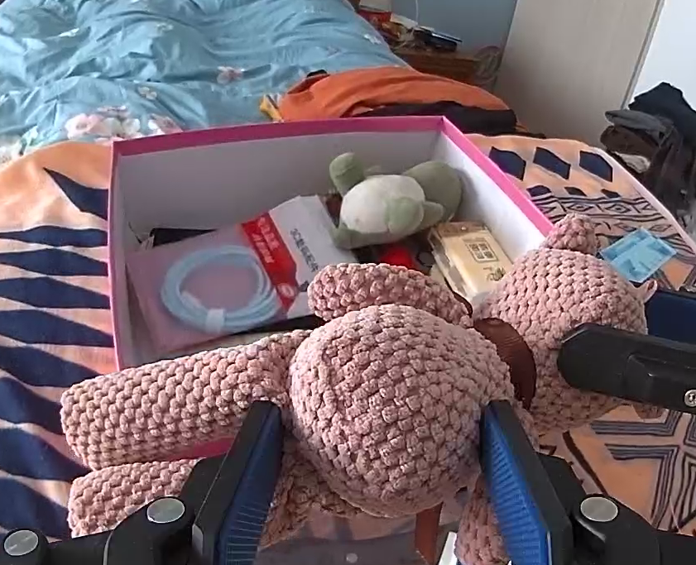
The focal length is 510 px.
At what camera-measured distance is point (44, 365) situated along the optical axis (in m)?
0.324

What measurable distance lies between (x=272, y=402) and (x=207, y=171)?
32.6 cm

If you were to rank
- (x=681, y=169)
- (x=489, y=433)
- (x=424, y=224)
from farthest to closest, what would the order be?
(x=681, y=169) → (x=424, y=224) → (x=489, y=433)

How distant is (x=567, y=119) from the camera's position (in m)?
2.061

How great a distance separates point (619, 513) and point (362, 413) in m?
0.054

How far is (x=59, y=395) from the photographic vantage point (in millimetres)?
309

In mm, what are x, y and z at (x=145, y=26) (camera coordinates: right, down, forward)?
(-554, -684, 1171)

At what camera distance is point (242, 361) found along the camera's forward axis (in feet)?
0.386

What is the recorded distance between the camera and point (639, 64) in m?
1.618

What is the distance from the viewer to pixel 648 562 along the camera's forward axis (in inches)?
2.27

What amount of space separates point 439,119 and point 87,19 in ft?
4.701

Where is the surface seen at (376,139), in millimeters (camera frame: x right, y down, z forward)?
(25, -127, 440)

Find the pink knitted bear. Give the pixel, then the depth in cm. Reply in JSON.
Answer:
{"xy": [405, 395], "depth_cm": 10.5}

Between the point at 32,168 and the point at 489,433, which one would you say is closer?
the point at 489,433

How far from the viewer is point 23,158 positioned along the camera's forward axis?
49.5 cm

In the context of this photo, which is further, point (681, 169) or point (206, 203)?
point (681, 169)

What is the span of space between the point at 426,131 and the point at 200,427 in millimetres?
395

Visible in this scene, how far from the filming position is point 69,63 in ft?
3.581
